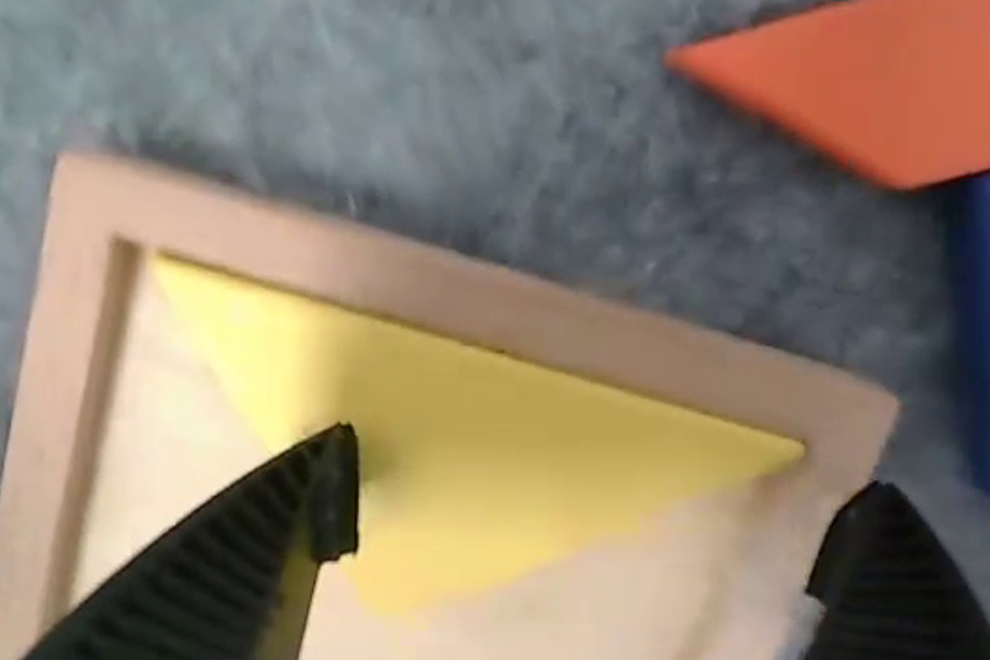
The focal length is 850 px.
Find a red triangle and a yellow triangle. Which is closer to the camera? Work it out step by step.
Red triangle: at (882, 77), depth ≈ 10.9 cm
Yellow triangle: at (501, 460), depth ≈ 13.2 cm
Comparison: 10.9 < 13.2
Closer to the camera: red triangle
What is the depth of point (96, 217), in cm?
12.6
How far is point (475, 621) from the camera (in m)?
0.15
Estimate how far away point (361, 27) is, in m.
0.12
